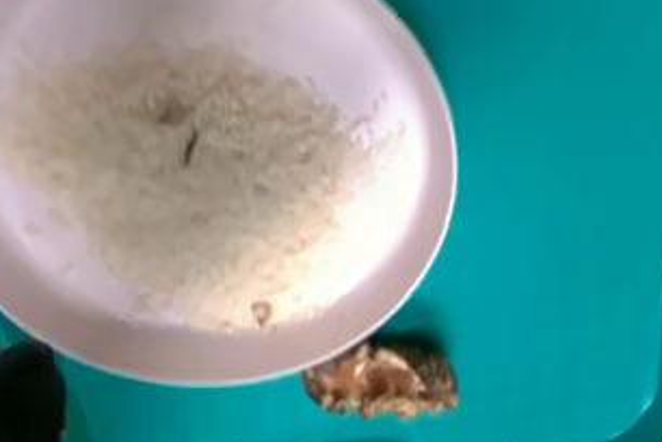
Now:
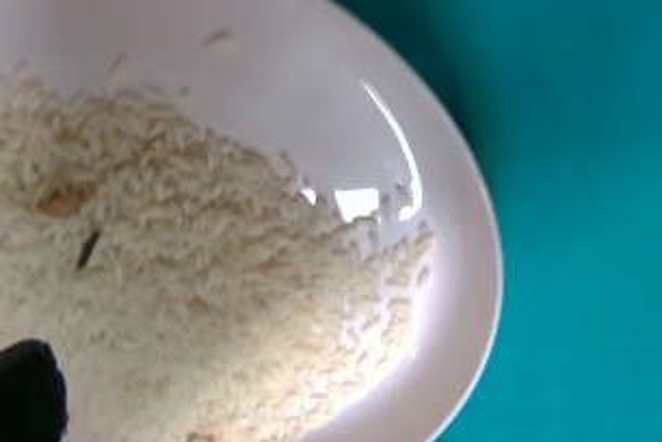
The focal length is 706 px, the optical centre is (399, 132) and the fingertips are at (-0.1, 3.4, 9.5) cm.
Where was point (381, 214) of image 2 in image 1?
[374, 115]
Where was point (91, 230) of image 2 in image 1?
[192, 134]
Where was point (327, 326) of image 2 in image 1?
[345, 205]
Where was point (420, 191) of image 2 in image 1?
[398, 97]
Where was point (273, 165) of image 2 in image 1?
[304, 87]
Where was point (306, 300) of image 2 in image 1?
[330, 184]
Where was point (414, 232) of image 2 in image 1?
[396, 128]
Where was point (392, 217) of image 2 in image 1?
[382, 117]
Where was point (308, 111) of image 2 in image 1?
[325, 47]
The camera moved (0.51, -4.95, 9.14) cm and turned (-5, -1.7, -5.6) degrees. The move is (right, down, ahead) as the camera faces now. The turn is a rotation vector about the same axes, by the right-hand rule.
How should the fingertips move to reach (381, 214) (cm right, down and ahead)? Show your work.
Same point in image 1: (374, 115)
Lens distortion: small
Without the rotation = (374, 115) rotated by (5, 1.7, 5.6) degrees = (400, 52)
Parallax in y = 52 - 214 = -162 px
Pixels from centre = 52 - 132 = -80 px
Depth = (focal length * move down - pixels from centre * move ahead) / parallax = (706 * (-4.95) - (-80) * 9.14) / (-162) = (-3494.7 - (-731.2)) / (-162) = -2763.5 / (-162) = 17.1 cm
Right of the camera = (x - centre x) * depth / focal length = (381 - 399) * 17.1 / 706 = -0.4 cm
Down from the camera = (y - centre y) * depth / focal length = (214 - 132) * 17.1 / 706 = 2.0 cm
From the fingertips = (right, down, depth) - fingertips = (-0.4, 2.0, 17.1) - (-0.1, 3.4, 9.5) = (-0.3, -1.4, 7.6) cm
Would closing now pinch that exact spot? no
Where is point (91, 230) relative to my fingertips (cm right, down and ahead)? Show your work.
Same point in image 1: (192, 134)
Lens distortion: small
Without the rotation = (192, 134) rotated by (5, 1.7, 5.6) degrees = (217, 53)
Parallax in y = 53 - 230 = -177 px
Pixels from centre = 53 - 132 = -79 px
Depth = (focal length * move down - pixels from centre * move ahead) / parallax = (706 * (-4.95) - (-79) * 9.14) / (-177) = (-3494.7 - (-722.06)) / (-177) = -2772.64 / (-177) = 15.7 cm
Right of the camera = (x - centre x) * depth / focal length = (91 - 399) * 15.7 / 706 = -6.8 cm
Down from the camera = (y - centre y) * depth / focal length = (230 - 132) * 15.7 / 706 = 2.2 cm
From the fingertips = (right, down, depth) - fingertips = (-6.8, 2.2, 15.7) - (-0.1, 3.4, 9.5) = (-6.7, -1.2, 6.2) cm
Would closing now pinch that exact spot? no
